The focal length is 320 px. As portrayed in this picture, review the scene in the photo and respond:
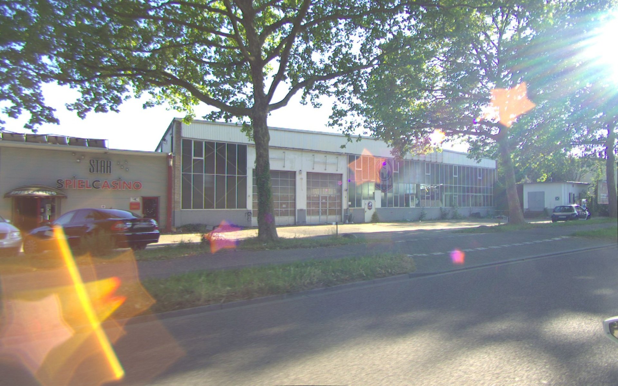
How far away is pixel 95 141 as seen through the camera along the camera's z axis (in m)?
20.7

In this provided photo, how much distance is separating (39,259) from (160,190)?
14767 millimetres

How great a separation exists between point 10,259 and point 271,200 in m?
6.58

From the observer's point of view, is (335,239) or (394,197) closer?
(335,239)

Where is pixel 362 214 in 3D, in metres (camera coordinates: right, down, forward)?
(5.01, 1.78, 31.13)

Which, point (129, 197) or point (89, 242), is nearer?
point (89, 242)

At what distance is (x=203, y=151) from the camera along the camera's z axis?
23.4m

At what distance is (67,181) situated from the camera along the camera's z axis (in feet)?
62.8

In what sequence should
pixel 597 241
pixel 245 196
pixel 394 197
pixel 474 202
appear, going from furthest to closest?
pixel 474 202 > pixel 394 197 > pixel 245 196 > pixel 597 241

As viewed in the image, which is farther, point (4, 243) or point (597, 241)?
point (597, 241)

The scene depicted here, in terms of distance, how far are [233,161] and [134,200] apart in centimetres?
731

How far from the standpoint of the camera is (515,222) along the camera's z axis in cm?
1681

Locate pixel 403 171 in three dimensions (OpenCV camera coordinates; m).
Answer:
(9.98, -2.45, 34.40)

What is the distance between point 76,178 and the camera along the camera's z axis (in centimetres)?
1939

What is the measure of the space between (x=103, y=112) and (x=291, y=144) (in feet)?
56.0

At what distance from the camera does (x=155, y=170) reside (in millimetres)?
21760

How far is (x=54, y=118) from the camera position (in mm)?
10815

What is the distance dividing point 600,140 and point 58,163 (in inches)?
1535

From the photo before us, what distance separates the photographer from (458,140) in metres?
26.3

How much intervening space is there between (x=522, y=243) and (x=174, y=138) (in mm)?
21171

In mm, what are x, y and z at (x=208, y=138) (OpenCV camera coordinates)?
(-7700, -4088, 23621)

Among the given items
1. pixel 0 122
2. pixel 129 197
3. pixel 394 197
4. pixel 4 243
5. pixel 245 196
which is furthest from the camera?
pixel 394 197

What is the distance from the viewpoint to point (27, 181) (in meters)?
18.3
